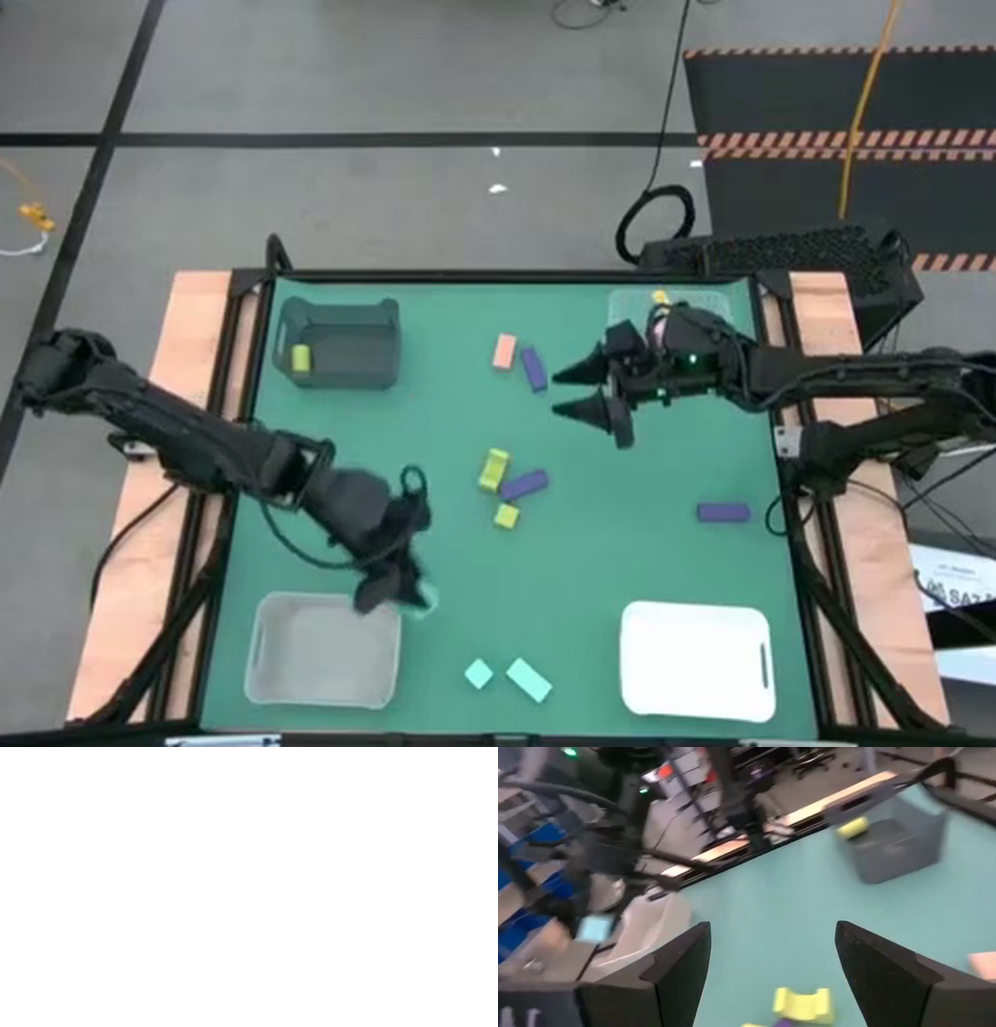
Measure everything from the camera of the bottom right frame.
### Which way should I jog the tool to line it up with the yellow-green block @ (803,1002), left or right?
right

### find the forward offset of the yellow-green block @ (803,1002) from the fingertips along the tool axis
13.1 cm

